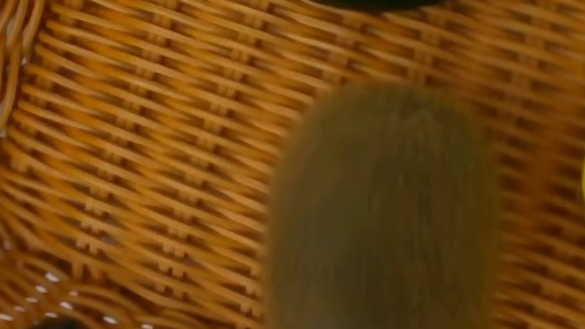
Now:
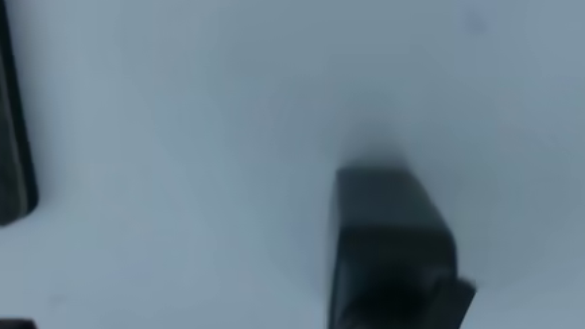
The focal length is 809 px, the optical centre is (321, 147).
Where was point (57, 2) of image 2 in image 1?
out of view
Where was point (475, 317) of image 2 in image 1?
out of view
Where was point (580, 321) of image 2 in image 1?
out of view
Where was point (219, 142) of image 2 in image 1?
out of view
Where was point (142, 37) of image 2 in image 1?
out of view
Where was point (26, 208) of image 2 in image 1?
out of view
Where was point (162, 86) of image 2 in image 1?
out of view
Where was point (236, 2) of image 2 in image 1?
out of view
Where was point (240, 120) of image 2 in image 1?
out of view
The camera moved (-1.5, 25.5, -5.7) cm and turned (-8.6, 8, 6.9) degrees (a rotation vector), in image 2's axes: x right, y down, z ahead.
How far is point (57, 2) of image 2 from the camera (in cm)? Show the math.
Match in image 1: out of view, so can't triangulate
Depth ~ 31.4 cm
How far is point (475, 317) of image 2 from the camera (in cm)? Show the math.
Match in image 1: out of view, so can't triangulate
Depth ~ 33.4 cm
